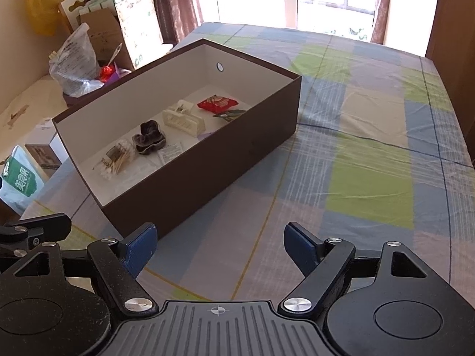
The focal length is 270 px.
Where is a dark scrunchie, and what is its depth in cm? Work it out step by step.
Location: (147, 136)
Edges: (134, 143), (161, 131)
Size in pixels = sqrt((161 - 134)^2 + (143 - 131)^2) = 30 px
True size: about 5.4 cm
Distance = focal length * true size / size in pixels = 270 * 5.4 / 30 = 48.6 cm
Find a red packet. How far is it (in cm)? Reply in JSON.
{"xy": [216, 102], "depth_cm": 51.9}
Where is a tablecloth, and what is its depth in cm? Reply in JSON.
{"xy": [363, 185], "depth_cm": 38.8}
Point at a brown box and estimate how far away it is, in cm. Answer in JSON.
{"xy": [218, 160], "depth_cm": 36.1}
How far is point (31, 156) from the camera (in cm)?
83.3
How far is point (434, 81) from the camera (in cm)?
55.3
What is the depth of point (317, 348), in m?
0.042
